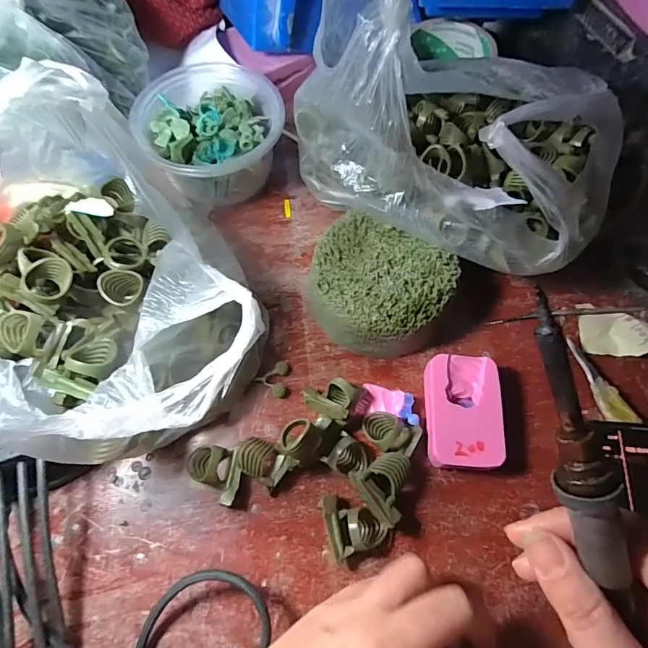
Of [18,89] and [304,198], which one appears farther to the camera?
[304,198]

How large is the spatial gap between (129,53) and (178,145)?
96mm

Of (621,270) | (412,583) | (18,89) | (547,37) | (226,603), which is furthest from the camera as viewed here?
(547,37)

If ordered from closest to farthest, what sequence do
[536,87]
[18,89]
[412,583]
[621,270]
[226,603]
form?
[18,89], [412,583], [226,603], [536,87], [621,270]

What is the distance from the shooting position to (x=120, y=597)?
9.92 inches

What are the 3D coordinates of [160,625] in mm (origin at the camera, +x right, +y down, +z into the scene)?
(-93, 172, 245)

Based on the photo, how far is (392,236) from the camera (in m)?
0.304

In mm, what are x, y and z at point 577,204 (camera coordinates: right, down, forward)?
(165, -78, 280)

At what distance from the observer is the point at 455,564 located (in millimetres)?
257

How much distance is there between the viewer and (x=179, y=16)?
1.308 ft

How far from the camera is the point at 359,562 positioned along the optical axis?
256 mm

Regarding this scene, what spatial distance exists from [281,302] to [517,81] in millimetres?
226

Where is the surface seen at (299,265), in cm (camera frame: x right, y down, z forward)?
(-2.0, -4.7, 34.7)

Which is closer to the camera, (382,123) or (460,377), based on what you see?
(382,123)

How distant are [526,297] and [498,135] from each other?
0.142 meters

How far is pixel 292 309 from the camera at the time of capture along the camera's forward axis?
0.330 meters

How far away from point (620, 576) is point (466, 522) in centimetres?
10.6

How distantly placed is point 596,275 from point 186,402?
32.1 cm

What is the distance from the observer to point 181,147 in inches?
12.83

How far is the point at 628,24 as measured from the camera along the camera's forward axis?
331 mm

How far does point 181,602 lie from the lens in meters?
0.251

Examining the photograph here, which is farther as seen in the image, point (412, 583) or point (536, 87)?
point (536, 87)

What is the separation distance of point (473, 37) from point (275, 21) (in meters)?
0.188
